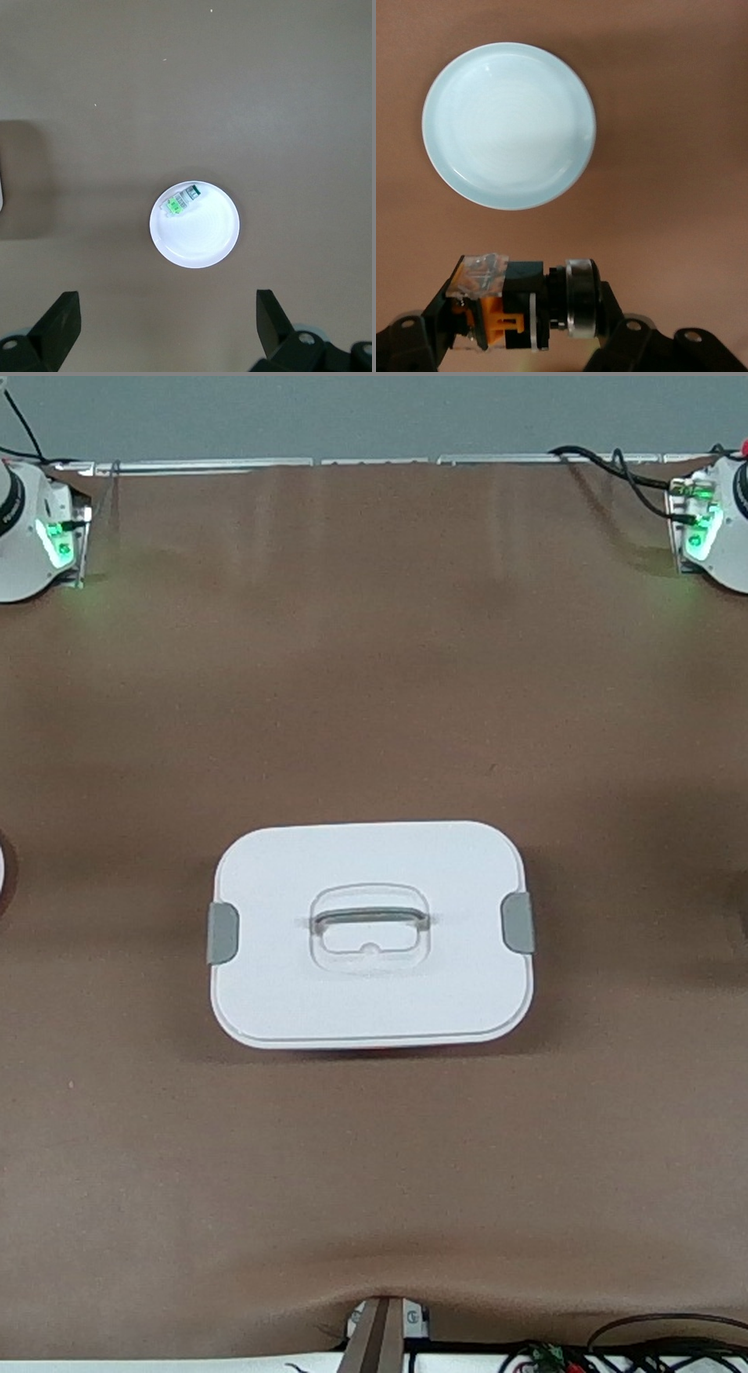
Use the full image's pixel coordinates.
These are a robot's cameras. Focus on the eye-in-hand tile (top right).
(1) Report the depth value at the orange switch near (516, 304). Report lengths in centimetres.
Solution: approx. 12.0 centimetres
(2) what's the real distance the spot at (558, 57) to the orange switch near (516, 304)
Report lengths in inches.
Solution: approx. 10.6 inches
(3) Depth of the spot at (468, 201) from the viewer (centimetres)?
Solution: approx. 37.2 centimetres
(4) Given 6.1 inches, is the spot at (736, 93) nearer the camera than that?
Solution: no
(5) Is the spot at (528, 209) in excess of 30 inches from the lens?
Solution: no
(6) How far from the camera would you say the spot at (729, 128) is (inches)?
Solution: approx. 15.1 inches
